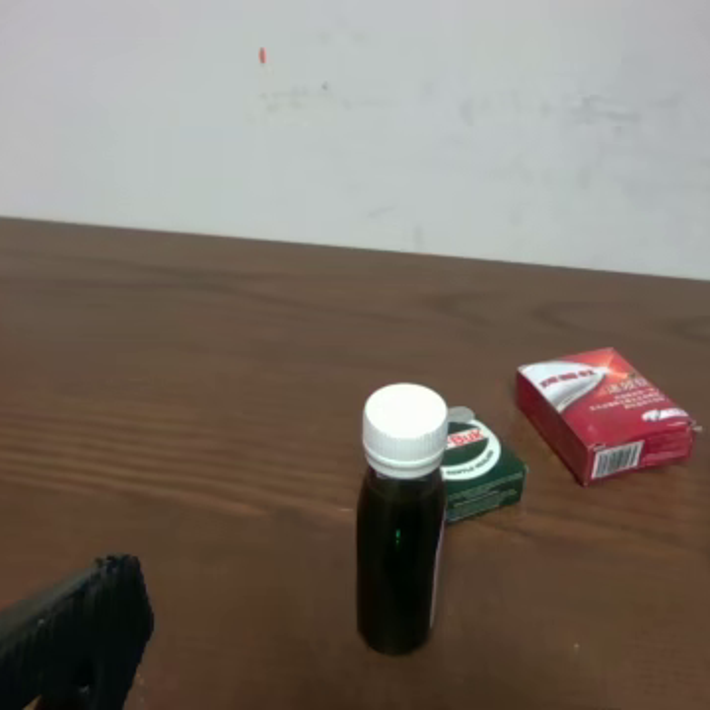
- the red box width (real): 0.075 m
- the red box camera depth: 0.351 m
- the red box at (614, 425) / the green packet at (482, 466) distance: 0.081 m
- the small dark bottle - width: 0.030 m
